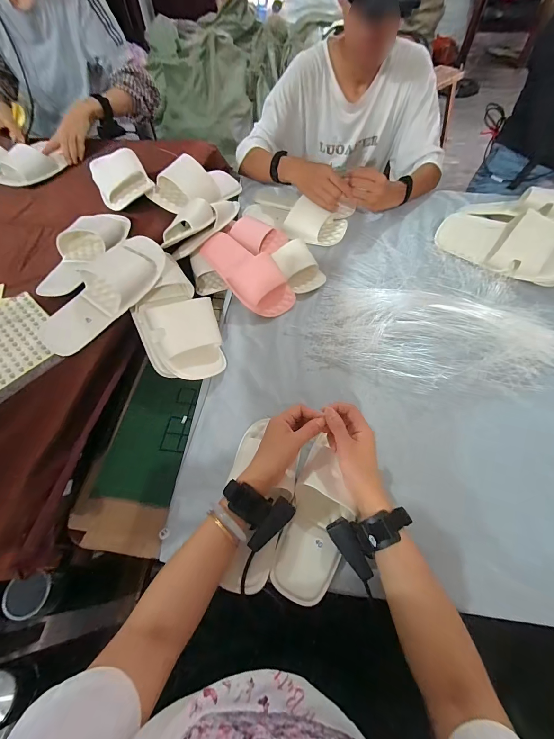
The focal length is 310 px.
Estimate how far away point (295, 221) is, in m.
0.73
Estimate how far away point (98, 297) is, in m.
0.47
